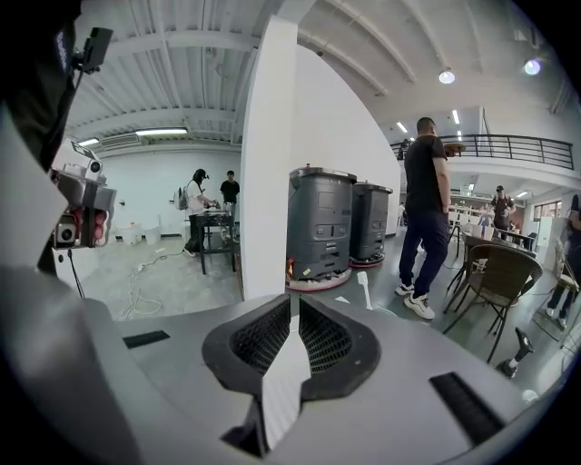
shallower of point (220, 215) and point (263, 193): point (263, 193)
camera proximity point (295, 154) vs point (391, 175): point (295, 154)
which farther point (224, 251) or point (314, 183): point (224, 251)
lens-to-point (401, 261) distance: 103cm
Distance (point (224, 251), point (263, 193)): 158cm
